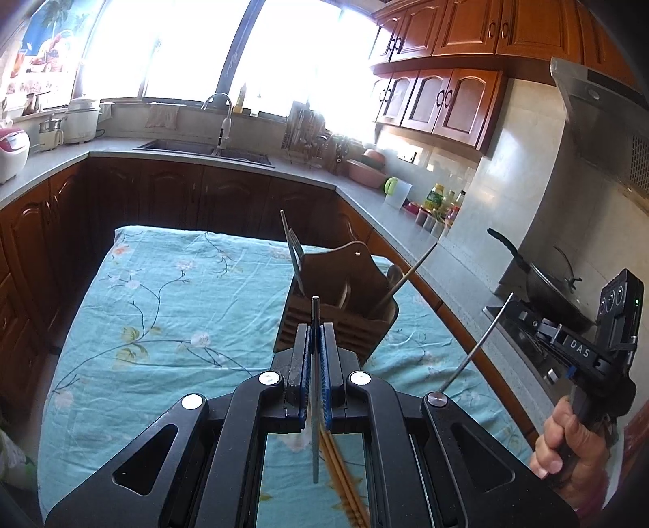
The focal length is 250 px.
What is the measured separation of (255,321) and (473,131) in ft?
3.55

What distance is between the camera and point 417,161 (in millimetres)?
1480

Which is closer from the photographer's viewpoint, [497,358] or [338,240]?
[497,358]

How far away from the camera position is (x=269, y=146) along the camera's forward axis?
156.8 cm

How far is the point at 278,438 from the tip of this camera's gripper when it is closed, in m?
0.21

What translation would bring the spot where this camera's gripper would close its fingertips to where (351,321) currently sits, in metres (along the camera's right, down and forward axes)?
(0.052, 0.038, 0.191)

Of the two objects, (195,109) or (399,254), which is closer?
(399,254)

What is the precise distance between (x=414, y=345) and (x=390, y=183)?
105.2cm

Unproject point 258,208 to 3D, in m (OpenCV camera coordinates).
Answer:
(-0.285, -0.310, 1.296)

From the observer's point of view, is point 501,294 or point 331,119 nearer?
point 501,294

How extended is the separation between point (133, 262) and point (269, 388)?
0.48m

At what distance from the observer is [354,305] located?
0.36 meters

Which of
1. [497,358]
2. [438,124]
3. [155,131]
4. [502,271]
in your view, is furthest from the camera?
[155,131]

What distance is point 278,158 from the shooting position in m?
1.54

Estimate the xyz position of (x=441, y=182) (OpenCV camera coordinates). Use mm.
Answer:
(765, -495, 1285)

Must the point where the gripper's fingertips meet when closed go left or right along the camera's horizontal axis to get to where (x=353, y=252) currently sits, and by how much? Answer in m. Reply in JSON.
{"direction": "right", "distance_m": 0.057}

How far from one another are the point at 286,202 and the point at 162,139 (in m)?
1.00

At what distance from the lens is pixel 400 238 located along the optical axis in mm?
871

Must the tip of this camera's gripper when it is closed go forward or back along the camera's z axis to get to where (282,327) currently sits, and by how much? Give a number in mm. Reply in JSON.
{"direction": "forward", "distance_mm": 211}

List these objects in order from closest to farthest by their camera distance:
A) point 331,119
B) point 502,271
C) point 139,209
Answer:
point 502,271 → point 139,209 → point 331,119

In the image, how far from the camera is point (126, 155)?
905 millimetres

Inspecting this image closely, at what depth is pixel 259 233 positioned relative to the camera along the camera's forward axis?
1.38 m

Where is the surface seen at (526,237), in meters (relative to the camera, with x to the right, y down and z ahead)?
(0.749, -0.102, 0.633)

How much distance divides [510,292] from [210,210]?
145.2 cm

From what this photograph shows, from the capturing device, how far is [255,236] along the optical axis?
1381mm

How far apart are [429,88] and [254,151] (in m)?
1.19

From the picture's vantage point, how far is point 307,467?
0.22 metres
